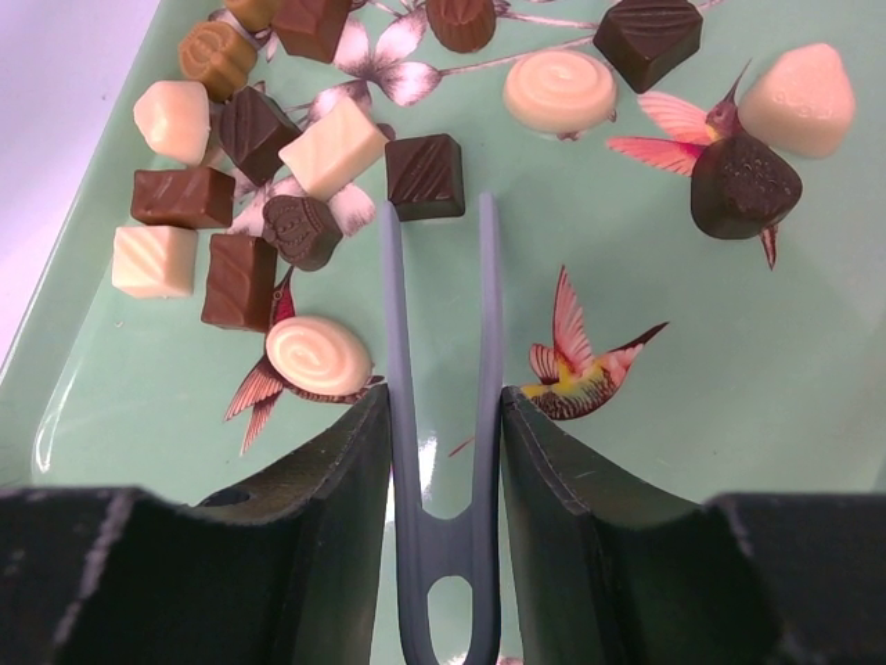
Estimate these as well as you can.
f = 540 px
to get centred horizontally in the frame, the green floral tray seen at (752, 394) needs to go left.
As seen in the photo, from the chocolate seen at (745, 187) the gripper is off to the left.
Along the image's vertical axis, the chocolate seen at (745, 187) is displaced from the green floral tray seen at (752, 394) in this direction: up.
